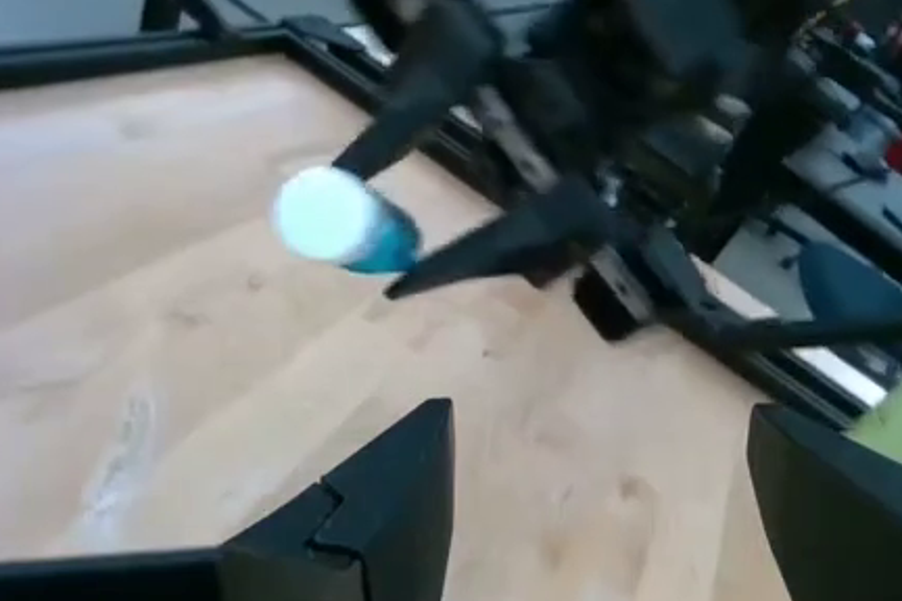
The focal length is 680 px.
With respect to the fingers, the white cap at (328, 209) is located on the left.
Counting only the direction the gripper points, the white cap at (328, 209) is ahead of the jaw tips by 7.0 centimeters.
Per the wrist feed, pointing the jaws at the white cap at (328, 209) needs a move up.
